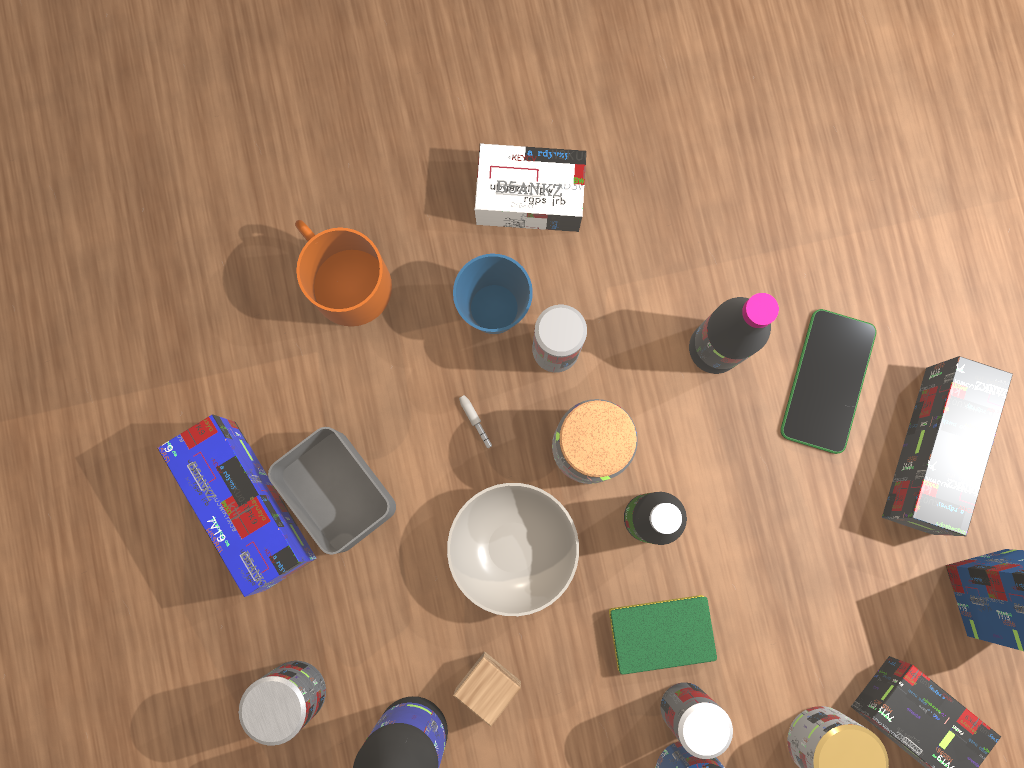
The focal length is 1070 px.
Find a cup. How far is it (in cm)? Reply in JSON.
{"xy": [492, 293], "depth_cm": 121.9}
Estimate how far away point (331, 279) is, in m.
1.22
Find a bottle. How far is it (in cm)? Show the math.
Location: (655, 518)
Opposite edges: (655, 492), (655, 543)
Size in pixels = 543 - 492 = 51 px
Actual size ≈ 5.1 cm
Depth = focal length · actual size / size in pixels = 1070 · 5.1 / 51 = 107.0 cm
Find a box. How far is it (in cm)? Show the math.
Location: (530, 187)
Opposite edges: (477, 184), (583, 191)
Size in pixels = √((583 - 477)² + (191 - 184)²) = 106 px
Actual size ≈ 11.5 cm
Depth = focal length · actual size / size in pixels = 1070 · 11.5 / 106 = 116.1 cm
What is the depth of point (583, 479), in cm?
110.4
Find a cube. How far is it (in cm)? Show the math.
Location: (487, 689)
Opposite edges: (471, 709), (504, 668)
Size in pixels = √((504 - 471)² + (709 - 668)²) = 53 px
Actual size ≈ 5.5 cm
Depth = focal length · actual size / size in pixels = 1070 · 5.5 / 53 = 111.0 cm
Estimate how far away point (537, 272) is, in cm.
122.6
